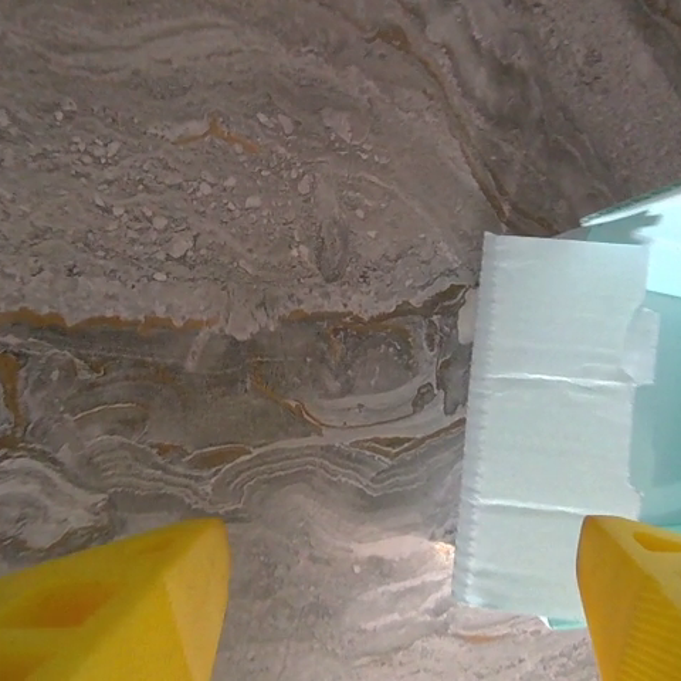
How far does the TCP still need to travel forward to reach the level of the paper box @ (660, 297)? 146 millimeters
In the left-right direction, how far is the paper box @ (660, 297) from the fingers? right by 107 millimeters
